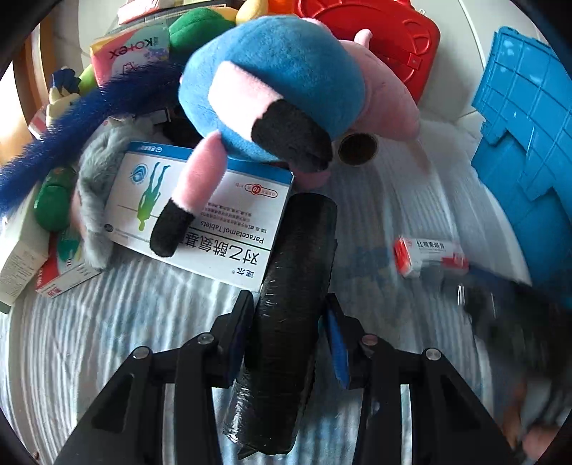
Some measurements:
Can you tell if the spot at pixel (265, 385) is closer to the camera than the spot at pixel (279, 269)? Return JSON.
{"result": true}
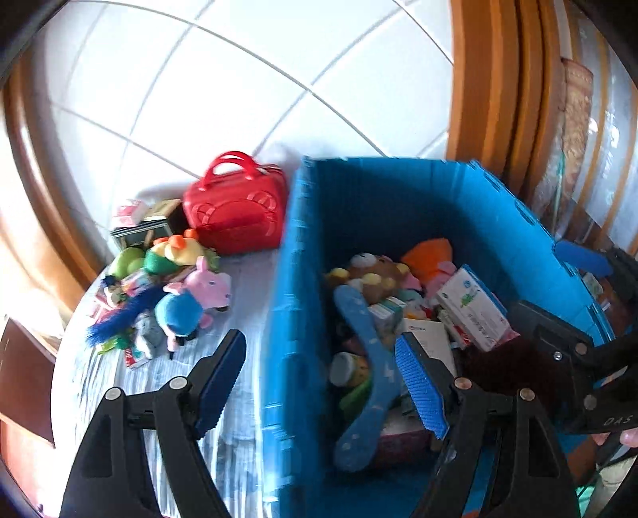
Can you tell if the spot at pixel (521, 233) is closer to the camera than the spot at pixel (238, 138)? Return JSON.
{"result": true}
